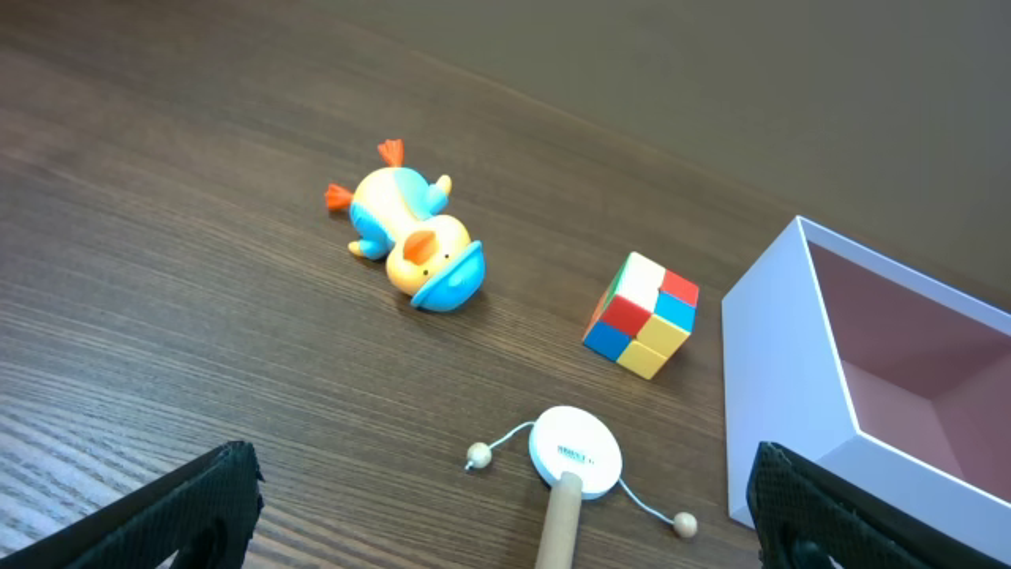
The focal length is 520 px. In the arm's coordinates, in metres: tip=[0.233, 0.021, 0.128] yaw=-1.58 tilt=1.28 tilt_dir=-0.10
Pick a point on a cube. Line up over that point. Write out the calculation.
Cube: at (640, 326)
Where the gripper would land: below the image
Offset right in the image ≈ 0.120 m
Offset up in the image ≈ 0.161 m
Image right, in the arm's axes = (cos(yaw), sin(yaw)) = (cos(-1.58), sin(-1.58)) = (-0.009, -1.000)
Image up, in the arm's axes = (-sin(yaw), cos(yaw)) = (1.000, -0.009)
Move = offset right * image right + offset up * image up = 0.120 * (-0.009, -1.000) + 0.161 * (1.000, -0.009) = (0.160, -0.121) m
New position = tip + move = (0.233, 0.021) + (0.160, -0.121) = (0.393, -0.100) m
Length of the move = sqrt(0.160^2 + (-0.121)^2) = 0.201 m
Lined up before moving (within 0.02 m)? 0.201 >= 0.02, so no
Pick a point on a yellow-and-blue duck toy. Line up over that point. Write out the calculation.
Yellow-and-blue duck toy: at (422, 242)
Where the gripper would land: below the image
Offset right in the image ≈ -0.017 m
Offset up in the image ≈ 0.176 m
Image right, in the arm's axes = (cos(yaw), sin(yaw)) = (cos(-1.58), sin(-1.58)) = (-0.009, -1.000)
Image up, in the arm's axes = (-sin(yaw), cos(yaw)) = (1.000, -0.009)
Move = offset right * image right + offset up * image up = -0.017 * (-0.009, -1.000) + 0.176 * (1.000, -0.009) = (0.176, 0.015) m
New position = tip + move = (0.233, 0.021) + (0.176, 0.015) = (0.409, 0.036) m
Length of the move = sqrt(0.176^2 + 0.015^2) = 0.177 m
Lined up before moving (within 0.02 m)? 0.177 >= 0.02, so no
